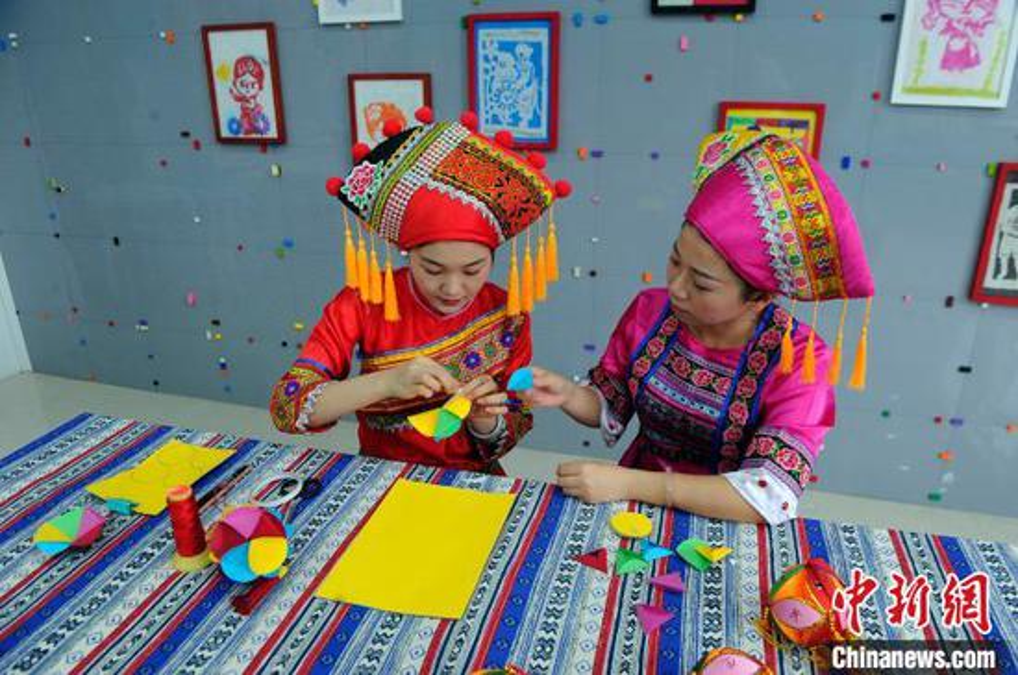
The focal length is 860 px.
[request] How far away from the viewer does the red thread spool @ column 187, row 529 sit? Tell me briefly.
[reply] Approximately 122 centimeters.
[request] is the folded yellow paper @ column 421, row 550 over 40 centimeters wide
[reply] No.
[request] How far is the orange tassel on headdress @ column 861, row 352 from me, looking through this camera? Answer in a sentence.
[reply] The orange tassel on headdress @ column 861, row 352 sits about 136 centimeters away.
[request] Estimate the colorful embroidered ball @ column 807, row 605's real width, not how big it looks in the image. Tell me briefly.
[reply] The colorful embroidered ball @ column 807, row 605: about 10 centimeters.
